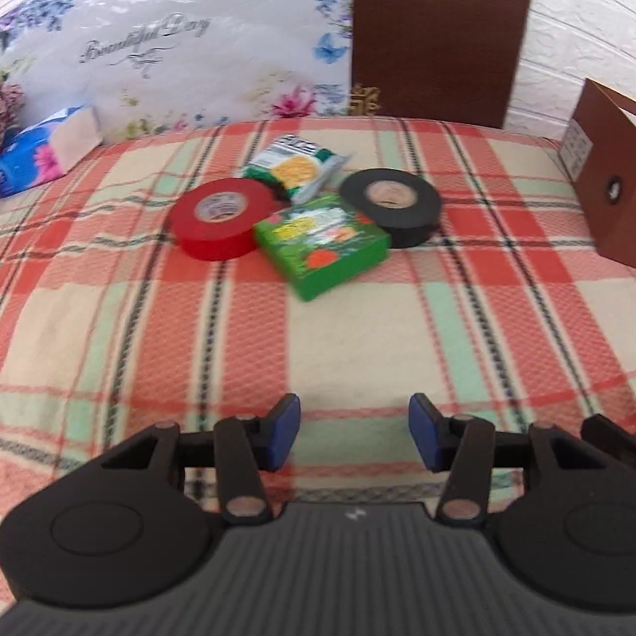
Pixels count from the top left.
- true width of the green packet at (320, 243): 6.3 cm.
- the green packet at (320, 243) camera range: 20.5 cm.
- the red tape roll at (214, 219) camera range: 22.4 cm.
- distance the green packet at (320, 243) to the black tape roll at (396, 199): 7.9 cm.
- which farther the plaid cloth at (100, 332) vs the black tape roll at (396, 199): The black tape roll.
